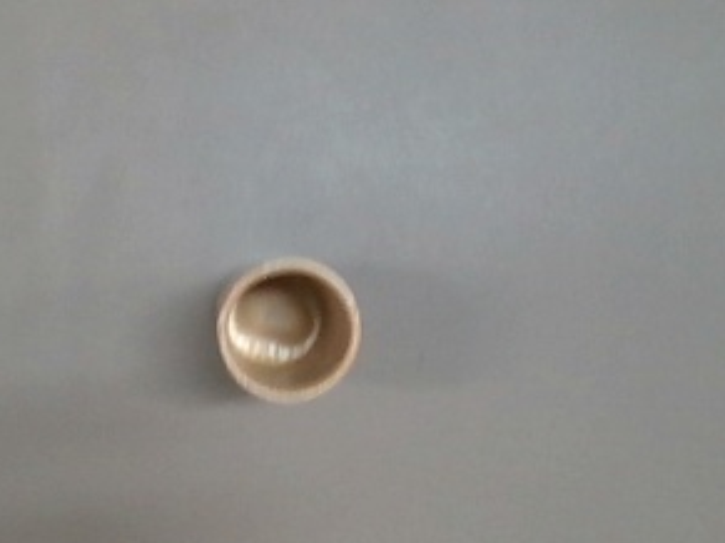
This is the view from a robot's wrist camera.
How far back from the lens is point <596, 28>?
approx. 693 millimeters
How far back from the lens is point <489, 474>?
approx. 692 millimeters
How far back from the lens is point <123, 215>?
approx. 648 millimeters
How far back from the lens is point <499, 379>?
approx. 691 millimeters
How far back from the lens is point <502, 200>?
approx. 687 millimeters
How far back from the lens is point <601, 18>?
approx. 694 millimeters
